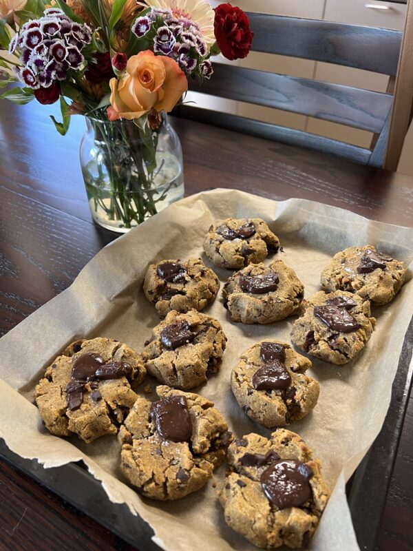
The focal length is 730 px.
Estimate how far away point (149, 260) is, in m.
0.816
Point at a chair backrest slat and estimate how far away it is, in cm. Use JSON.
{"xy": [300, 96], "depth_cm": 105.4}
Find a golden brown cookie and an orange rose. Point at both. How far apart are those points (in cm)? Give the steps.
Golden brown cookie: pixel (274, 490), depth ≈ 57.8 cm
Orange rose: pixel (146, 87), depth ≈ 65.7 cm
Difference across the image ≈ 35.9 cm
Depth difference = 65.7 − 57.8 = 7.9 cm
Total distance = √(difference across the image² + depth difference²) = √(35.9² + 7.9²) = 36.8 cm
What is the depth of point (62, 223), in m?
0.887
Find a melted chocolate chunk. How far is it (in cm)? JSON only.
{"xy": [287, 483], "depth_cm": 58.0}
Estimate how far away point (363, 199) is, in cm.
91.1
